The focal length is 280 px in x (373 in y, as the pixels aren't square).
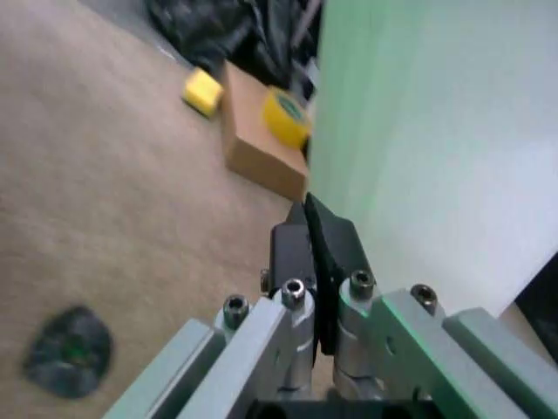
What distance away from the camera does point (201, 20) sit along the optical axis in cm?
74.3

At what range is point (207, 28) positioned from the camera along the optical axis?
0.75 m
